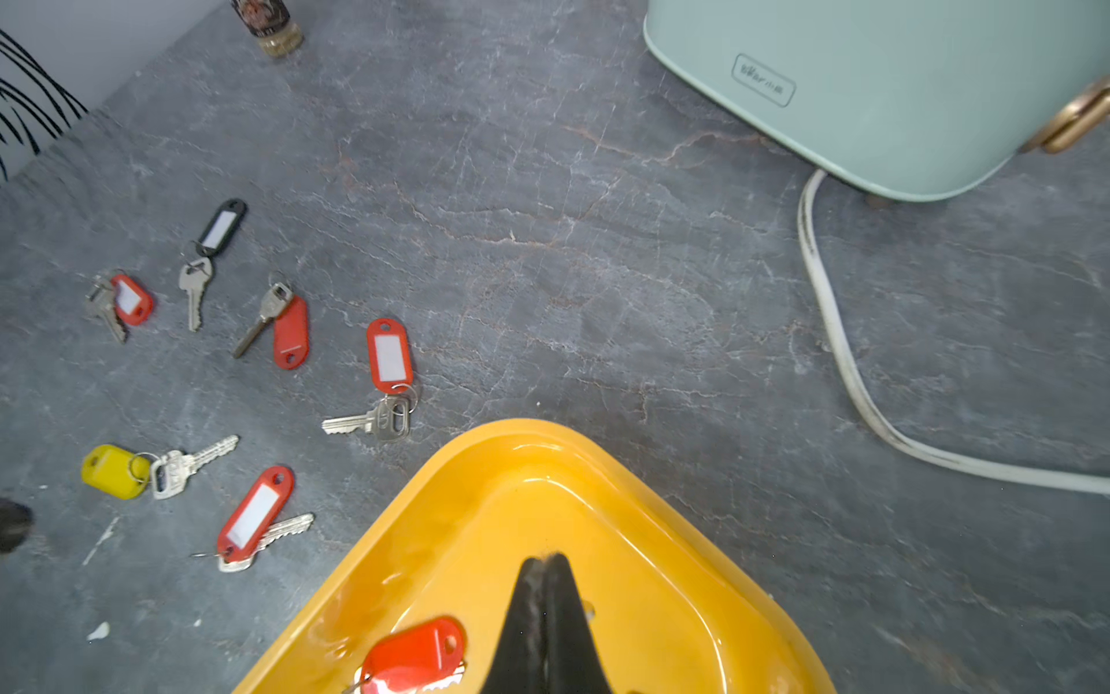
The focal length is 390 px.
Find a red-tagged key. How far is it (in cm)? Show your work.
Pixel: (414, 656)
Opposite edges: (363, 662), (466, 650)
Apparent size = √((466 - 363)² + (662 - 650)²) = 104 px
Physical size ≈ 4.9 cm
Distance = focal length × physical size / apparent size = 390 × 4.9 / 104 = 18.4 cm
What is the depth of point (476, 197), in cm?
27.5
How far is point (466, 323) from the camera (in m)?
0.243
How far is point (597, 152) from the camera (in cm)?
27.6
